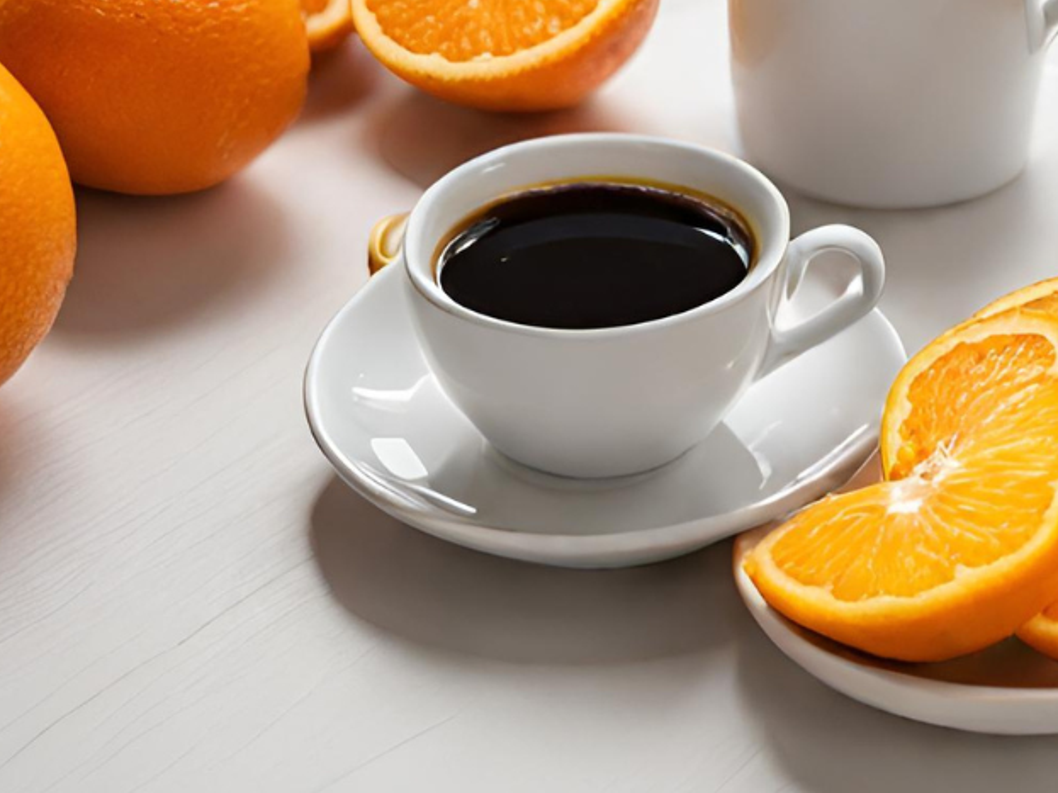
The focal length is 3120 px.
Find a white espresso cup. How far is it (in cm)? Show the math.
Position in the image: (637, 360)
Endpoints: (420, 338), (885, 279)
Size in pixels = sqrt((885 - 420)^2 + (338 - 279)^2) = 469 px
True size ≈ 8.9 cm
Depth = focal length * true size / size in pixels = 3120 * 8.9 / 469 = 59.2 cm
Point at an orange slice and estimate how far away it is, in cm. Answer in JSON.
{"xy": [956, 500], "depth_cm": 55.3}
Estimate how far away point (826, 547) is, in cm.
55.7
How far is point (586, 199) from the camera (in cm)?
63.0
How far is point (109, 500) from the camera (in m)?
0.622
